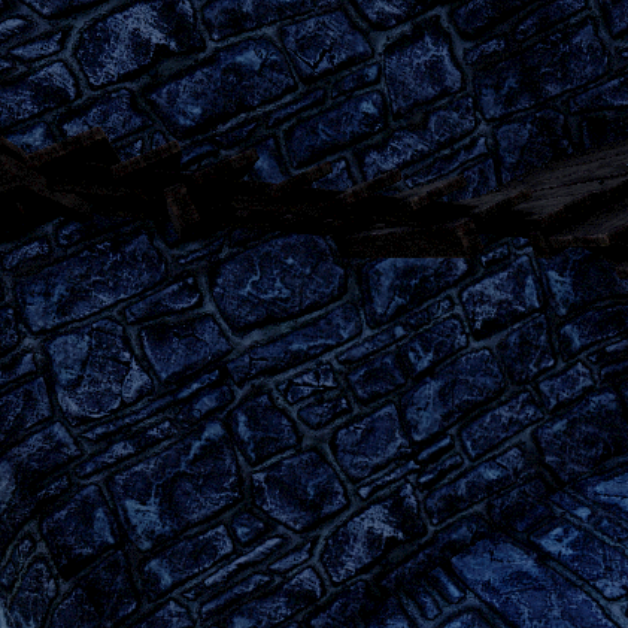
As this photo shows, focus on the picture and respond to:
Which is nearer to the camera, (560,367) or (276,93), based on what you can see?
(276,93)

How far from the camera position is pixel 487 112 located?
4.77 metres

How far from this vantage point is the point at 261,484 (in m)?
4.58

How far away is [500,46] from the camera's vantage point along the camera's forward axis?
4655mm

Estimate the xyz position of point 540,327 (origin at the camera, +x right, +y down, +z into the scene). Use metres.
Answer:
(2.31, 0.11, 5.22)

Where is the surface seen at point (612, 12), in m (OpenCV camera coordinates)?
(2.38, -2.44, 3.87)

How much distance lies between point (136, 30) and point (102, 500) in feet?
13.4

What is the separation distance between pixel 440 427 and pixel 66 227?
4.00m

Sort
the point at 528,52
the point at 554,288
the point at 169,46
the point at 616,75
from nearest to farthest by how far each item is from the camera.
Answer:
the point at 169,46
the point at 616,75
the point at 528,52
the point at 554,288

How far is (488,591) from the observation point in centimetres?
474

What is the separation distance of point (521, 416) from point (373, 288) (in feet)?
6.92

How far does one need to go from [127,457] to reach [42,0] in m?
3.95

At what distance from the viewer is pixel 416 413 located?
4.94m

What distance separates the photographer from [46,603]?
373cm

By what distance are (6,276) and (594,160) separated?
4.83 m

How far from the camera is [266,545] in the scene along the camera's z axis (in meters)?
4.66

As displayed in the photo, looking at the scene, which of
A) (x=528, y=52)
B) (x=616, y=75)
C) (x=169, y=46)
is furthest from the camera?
(x=528, y=52)

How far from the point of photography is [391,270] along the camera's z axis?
4684mm

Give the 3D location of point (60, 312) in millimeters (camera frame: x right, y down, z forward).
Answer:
(-2171, -20, 3895)

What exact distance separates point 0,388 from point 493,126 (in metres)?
5.14

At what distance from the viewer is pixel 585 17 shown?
4068 mm

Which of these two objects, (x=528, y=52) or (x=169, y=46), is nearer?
(x=169, y=46)
